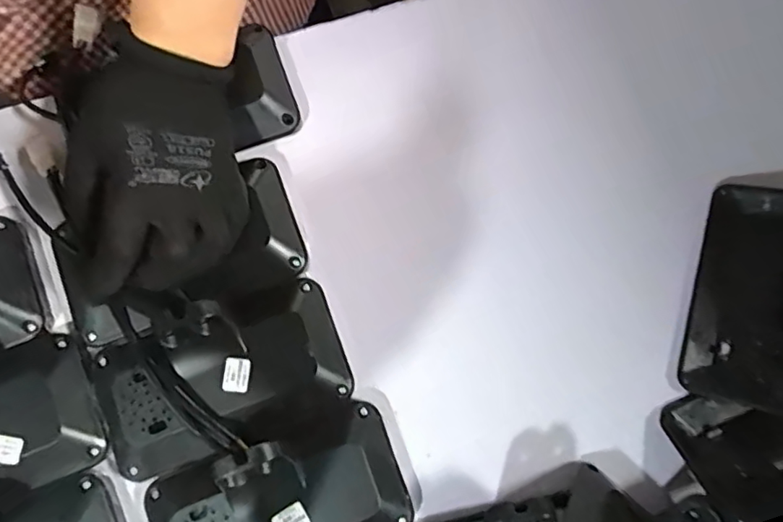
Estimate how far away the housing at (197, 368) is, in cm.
35.4
